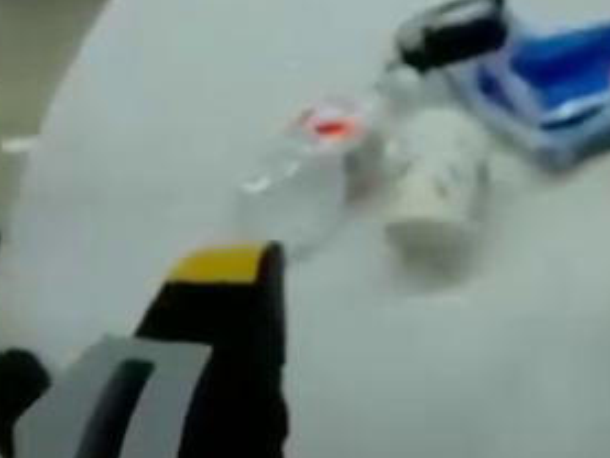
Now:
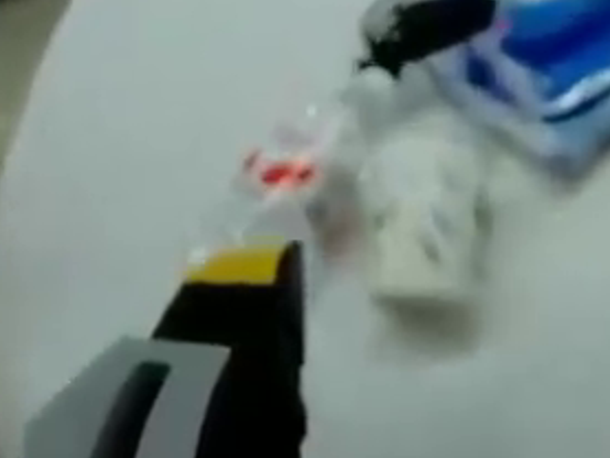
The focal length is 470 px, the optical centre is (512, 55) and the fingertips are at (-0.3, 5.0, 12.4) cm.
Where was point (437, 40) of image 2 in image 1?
[456, 55]
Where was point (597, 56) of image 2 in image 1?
[589, 82]
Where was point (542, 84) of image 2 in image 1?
[540, 99]
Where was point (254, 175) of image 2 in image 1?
[308, 126]
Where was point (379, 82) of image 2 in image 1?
[409, 78]
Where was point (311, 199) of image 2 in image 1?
[351, 152]
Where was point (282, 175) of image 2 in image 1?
[335, 129]
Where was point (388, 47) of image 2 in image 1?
[418, 56]
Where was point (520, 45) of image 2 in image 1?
[525, 66]
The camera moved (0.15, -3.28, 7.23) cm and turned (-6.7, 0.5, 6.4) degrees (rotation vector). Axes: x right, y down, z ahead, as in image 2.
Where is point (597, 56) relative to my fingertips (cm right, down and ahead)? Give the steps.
In image 1: (589, 82)
Lens distortion: small
Corrected for the turn = (589, 82) rotated by (6.7, -0.5, -6.4) degrees = (584, 19)
Parallax in y = 19 − 56 = -37 px
Pixels from centre = 19 − 55 = -36 px
Depth = (focal length × move down − pixels from centre × move ahead) / parallax = (470 × (-3.28) − (-36) × 7.23) / (-37) = (-1541.6 − (-260.28)) / (-37) = -1281.32 / (-37) = 34.6 cm
Right of the camera ≈ 6.4 cm
Down from the camera ≈ 0.0 cm
From the fingertips = (right, down, depth) − fingertips = (6.4, 0.0, 34.6) − (-0.3, 5.0, 12.4) = (6.7, -5.0, 22.2) cm
Between the fingers? no
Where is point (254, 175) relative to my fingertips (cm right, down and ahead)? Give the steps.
In image 1: (308, 126)
Lens distortion: too large to triangulate
Depth by eye ≈ 20.3 cm
Right of the camera ≈ -12.8 cm
Down from the camera ≈ 5.9 cm
From the fingertips = (right, down, depth) − fingertips = (-12.8, 5.9, 20.3) − (-0.3, 5.0, 12.4) = (-12.5, 0.9, 7.9) cm
Between the fingers? no
